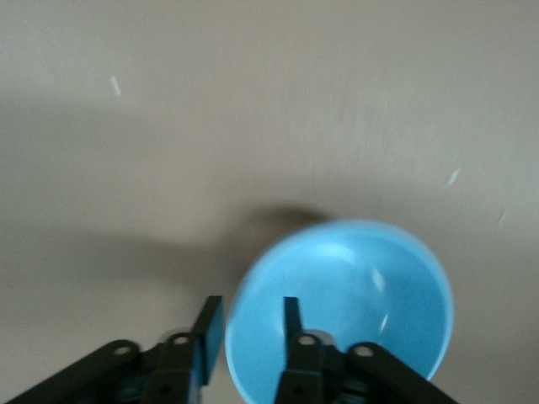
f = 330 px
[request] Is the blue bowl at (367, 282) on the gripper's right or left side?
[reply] Right
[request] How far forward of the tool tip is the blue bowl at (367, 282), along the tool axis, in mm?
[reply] Approx. 51 mm
